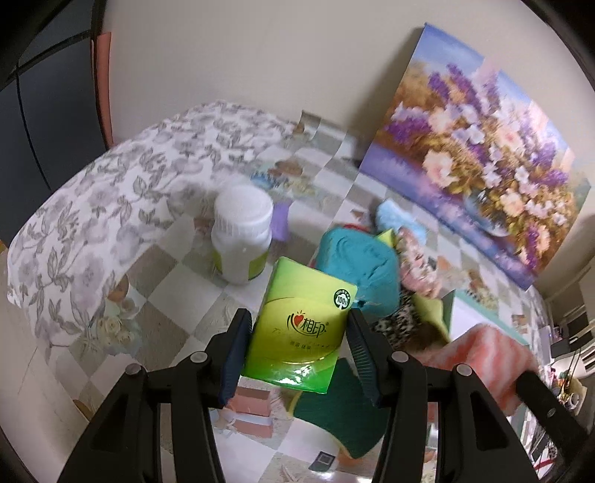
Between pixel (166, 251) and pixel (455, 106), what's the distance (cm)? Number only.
56.1
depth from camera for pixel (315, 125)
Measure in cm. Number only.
47.6
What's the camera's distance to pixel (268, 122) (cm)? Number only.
50.1
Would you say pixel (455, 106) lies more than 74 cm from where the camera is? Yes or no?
no
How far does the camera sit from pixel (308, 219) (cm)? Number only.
33.5
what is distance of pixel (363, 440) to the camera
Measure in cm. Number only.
15.5
